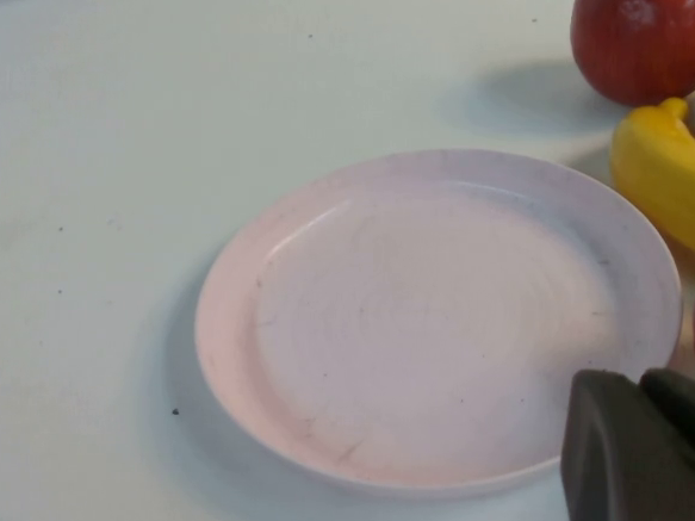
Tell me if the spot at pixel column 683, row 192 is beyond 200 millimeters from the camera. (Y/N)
Y

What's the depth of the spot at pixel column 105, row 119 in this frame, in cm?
approximately 47.2 centimeters

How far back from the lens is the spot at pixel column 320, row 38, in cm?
approximately 51.7 centimeters

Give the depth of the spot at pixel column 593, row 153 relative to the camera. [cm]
approximately 36.9 centimeters

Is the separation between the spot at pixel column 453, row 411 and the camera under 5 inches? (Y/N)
N

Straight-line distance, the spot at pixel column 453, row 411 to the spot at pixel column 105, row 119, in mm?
approximately 322 millimeters

